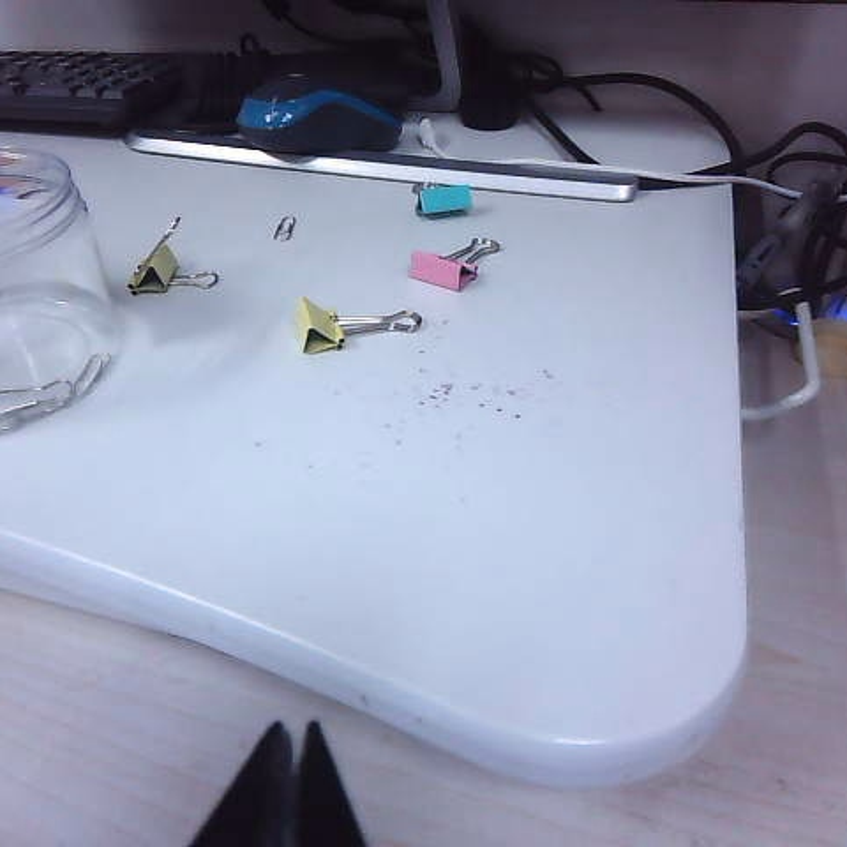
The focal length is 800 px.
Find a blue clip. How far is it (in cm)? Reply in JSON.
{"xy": [438, 202], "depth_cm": 39.6}
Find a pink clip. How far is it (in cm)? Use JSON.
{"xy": [449, 272], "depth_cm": 34.0}
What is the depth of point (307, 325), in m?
0.307
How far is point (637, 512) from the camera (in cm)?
23.1
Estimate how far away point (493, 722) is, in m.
0.181
